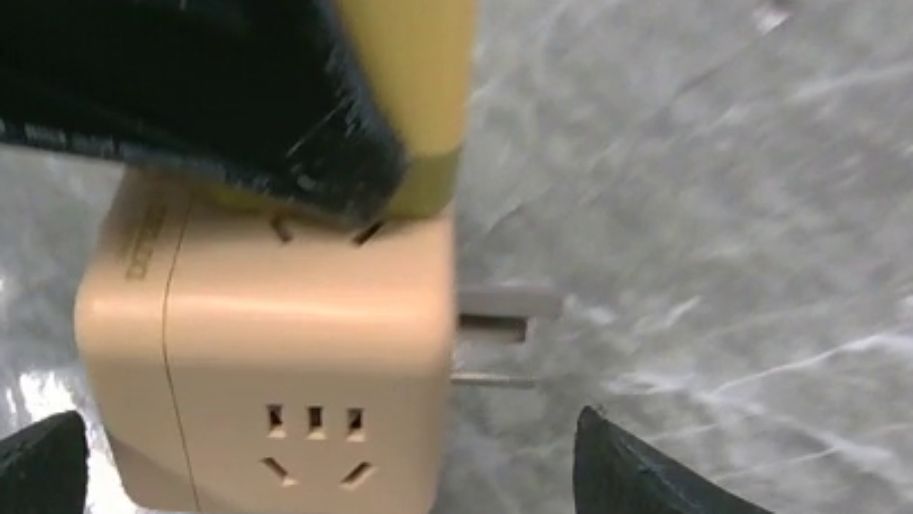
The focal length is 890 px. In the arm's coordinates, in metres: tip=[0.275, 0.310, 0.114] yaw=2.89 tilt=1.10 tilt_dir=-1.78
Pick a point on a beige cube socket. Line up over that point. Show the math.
Beige cube socket: pixel (282, 366)
Where the gripper would land: (323, 436)
Gap right in the picture ≈ -0.003 m
Gap up in the picture ≈ 0.008 m
Picture right, in the arm's axes = (cos(yaw), sin(yaw)) = (cos(2.89), sin(2.89)) = (-0.969, 0.249)
Picture up, in the arm's axes = (-sin(yaw), cos(yaw)) = (-0.249, -0.969)
Move = gap right * picture right + gap up * picture up = -0.003 * (-0.969, 0.249) + 0.008 * (-0.249, -0.969) = (0.001, -0.008) m
Target = tip + move = (0.275, 0.310) + (0.001, -0.008) = (0.276, 0.302) m
Length of the move = sqrt(0.001^2 + (-0.008)^2) = 0.008 m
Already lined up (within 0.02 m)? 0.008 < 0.02, so yes
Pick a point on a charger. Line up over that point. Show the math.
Charger: pixel (406, 5)
Where the gripper would land: (323, 436)
Gap right in the picture ≈ 0.016 m
Gap up in the picture ≈ 0.051 m
Picture right, in the arm's axes = (cos(yaw), sin(yaw)) = (cos(2.89), sin(2.89)) = (-0.969, 0.249)
Picture up, in the arm's axes = (-sin(yaw), cos(yaw)) = (-0.249, -0.969)
Move = gap right * picture right + gap up * picture up = 0.016 * (-0.969, 0.249) + 0.051 * (-0.249, -0.969) = (-0.028, -0.045) m
Target = tip + move = (0.275, 0.310) + (-0.028, -0.045) = (0.247, 0.265) m
Length of the move = sqrt((-0.028)^2 + (-0.045)^2) = 0.053 m
Already lined up (within 0.02 m)? 0.053 >= 0.02, so no
